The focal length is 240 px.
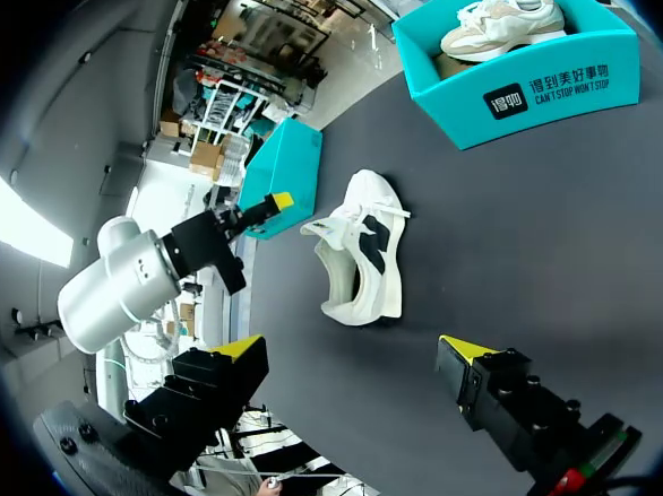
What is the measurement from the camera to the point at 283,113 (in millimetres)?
3099

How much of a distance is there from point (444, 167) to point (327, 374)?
1.596ft

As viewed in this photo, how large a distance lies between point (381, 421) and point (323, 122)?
2.845 metres

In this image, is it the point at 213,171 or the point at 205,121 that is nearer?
the point at 213,171

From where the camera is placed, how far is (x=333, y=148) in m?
0.649

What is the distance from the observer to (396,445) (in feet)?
0.990

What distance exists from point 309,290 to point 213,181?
274.3cm

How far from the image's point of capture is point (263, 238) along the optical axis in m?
0.921

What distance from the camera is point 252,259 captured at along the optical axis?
103.9cm

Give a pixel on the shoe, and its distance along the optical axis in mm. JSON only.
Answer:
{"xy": [366, 258], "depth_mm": 349}

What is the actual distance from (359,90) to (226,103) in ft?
6.965

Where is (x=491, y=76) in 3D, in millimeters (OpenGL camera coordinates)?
(176, 202, -172)

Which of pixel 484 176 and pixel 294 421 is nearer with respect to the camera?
pixel 484 176

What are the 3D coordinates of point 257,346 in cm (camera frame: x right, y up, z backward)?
(-3.6, -4.6, -10.2)

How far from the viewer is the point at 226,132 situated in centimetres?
356.0

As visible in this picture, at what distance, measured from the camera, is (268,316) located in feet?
2.598

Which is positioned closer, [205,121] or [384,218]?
[384,218]

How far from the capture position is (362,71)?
2135 mm
